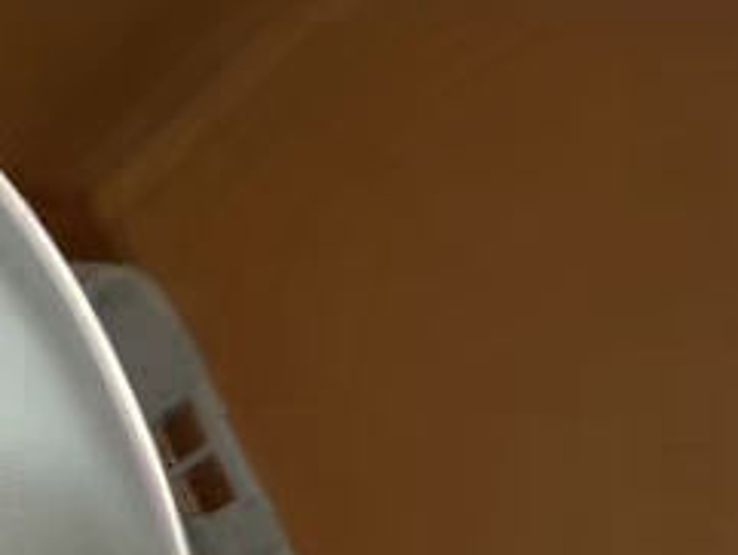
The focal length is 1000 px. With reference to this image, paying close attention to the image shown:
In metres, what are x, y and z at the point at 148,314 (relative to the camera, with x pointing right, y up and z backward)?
(-0.118, -0.019, -0.519)

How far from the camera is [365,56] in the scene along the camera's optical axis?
557mm

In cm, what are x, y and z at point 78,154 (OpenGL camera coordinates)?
(-18.8, 7.9, -63.0)

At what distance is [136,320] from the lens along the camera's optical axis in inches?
20.30

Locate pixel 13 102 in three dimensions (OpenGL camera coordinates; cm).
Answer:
(-20.3, 10.0, -55.5)

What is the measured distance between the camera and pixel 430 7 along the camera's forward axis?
0.541 m

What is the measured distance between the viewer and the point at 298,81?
576 millimetres

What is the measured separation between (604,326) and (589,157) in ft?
0.264

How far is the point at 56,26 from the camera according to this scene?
51.9 centimetres

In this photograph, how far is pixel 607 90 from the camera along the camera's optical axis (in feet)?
1.638

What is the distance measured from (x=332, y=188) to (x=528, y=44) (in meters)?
0.125

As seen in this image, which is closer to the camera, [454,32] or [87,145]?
[454,32]

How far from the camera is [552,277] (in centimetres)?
51.0

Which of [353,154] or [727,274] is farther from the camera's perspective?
[353,154]

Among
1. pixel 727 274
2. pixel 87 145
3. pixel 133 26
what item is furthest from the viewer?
pixel 87 145

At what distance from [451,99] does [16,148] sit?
0.866ft

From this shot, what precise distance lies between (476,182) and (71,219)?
0.258 m

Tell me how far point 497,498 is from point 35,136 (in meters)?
0.345

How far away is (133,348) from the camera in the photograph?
20.28 inches

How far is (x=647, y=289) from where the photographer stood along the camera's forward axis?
1.609ft

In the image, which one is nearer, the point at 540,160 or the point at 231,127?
the point at 540,160

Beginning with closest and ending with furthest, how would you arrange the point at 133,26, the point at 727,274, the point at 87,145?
1. the point at 727,274
2. the point at 133,26
3. the point at 87,145

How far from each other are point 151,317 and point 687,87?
0.915 feet
